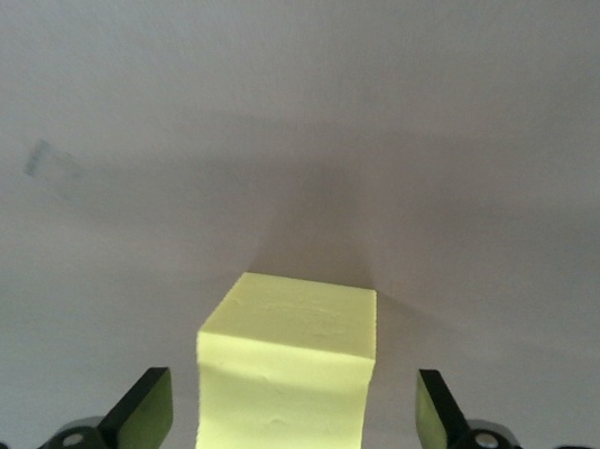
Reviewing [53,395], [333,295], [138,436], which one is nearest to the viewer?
[138,436]

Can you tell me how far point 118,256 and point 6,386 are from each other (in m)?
0.11

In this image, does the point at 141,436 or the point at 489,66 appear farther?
the point at 489,66

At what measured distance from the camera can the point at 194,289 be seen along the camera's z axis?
0.697 feet

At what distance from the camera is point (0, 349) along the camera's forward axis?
0.793ft

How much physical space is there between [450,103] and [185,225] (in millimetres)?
127

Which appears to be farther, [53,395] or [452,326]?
[53,395]

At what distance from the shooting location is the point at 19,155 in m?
0.21

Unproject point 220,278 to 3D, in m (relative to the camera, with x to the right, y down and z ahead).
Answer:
(-0.038, 0.026, 0.209)

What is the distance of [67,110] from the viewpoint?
19.8cm

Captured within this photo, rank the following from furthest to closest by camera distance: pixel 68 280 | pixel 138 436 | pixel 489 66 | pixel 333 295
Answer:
pixel 68 280 → pixel 333 295 → pixel 489 66 → pixel 138 436

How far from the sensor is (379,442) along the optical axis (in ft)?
0.72

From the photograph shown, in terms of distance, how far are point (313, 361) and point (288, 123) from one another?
0.318ft

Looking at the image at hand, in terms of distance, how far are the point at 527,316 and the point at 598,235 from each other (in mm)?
45

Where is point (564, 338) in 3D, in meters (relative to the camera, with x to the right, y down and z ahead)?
(0.119, 0.052, 0.188)

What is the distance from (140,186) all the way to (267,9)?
9.5 cm

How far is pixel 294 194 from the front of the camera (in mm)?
192

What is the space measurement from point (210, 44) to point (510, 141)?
128 mm

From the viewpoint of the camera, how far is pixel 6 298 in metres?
0.23

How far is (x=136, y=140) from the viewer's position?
197mm

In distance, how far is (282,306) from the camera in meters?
0.17

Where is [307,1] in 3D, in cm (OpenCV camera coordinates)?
(0.3, -8.7, 17.0)

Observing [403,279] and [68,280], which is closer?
[403,279]
